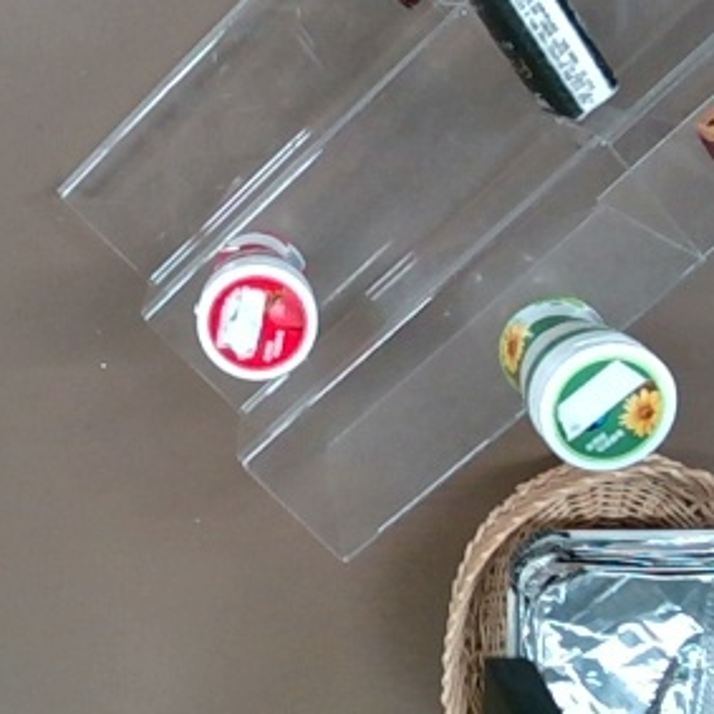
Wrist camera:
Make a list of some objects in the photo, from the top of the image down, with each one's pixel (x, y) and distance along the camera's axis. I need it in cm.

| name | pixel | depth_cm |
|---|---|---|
| white round container | [256, 316] | 41.8 |
| white round container | [594, 394] | 38.3 |

